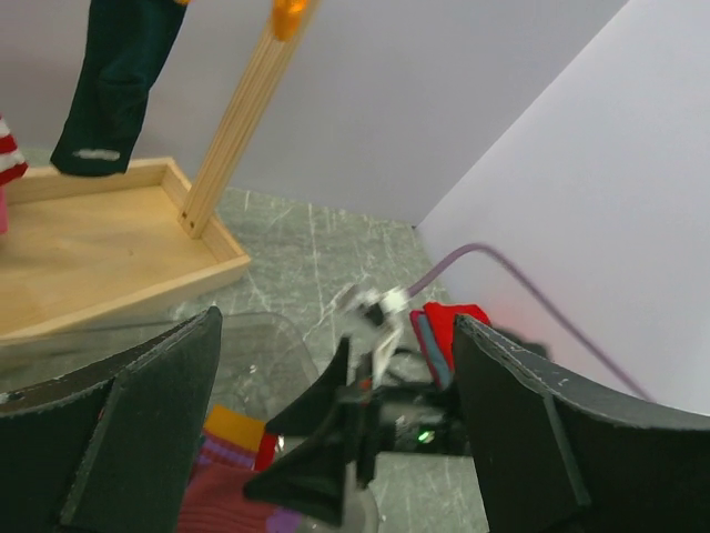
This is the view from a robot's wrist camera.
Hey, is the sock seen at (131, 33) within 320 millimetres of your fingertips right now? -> No.
